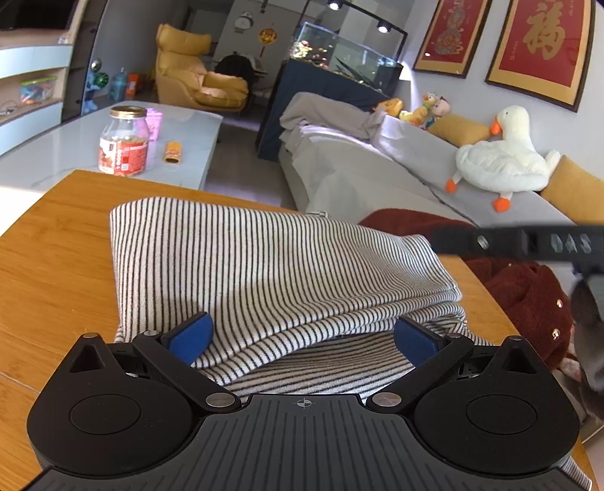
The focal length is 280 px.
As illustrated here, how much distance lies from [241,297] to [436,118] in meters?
1.89

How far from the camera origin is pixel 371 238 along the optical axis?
0.783ft

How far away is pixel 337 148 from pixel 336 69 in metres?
1.27

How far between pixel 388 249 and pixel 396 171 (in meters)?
1.20

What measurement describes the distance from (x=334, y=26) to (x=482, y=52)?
108.50 inches

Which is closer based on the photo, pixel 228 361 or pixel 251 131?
pixel 228 361

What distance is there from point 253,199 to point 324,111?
2.927 ft

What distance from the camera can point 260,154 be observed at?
7.218 feet

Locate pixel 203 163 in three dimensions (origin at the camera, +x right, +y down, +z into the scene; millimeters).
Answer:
(-263, -231, 691)

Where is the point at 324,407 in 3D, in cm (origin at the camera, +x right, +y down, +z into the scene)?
(0.5, 3.5, 5.7)

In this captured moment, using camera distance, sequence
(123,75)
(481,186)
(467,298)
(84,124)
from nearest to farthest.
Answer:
(467,298) → (84,124) → (481,186) → (123,75)

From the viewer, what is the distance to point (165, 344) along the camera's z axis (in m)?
0.09

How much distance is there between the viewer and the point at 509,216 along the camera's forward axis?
887mm

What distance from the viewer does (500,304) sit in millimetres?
353

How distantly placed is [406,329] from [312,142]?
137.6 centimetres

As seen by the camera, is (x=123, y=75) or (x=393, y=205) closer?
(x=393, y=205)

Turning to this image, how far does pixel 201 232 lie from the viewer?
16.0 centimetres

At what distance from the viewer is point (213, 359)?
125 millimetres

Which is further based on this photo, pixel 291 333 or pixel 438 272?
pixel 438 272

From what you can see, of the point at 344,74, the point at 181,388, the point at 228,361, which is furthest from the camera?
the point at 344,74

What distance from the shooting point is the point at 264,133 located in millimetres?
2126

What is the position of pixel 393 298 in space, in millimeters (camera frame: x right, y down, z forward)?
(63, 33, 189)

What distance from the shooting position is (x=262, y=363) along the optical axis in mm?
131
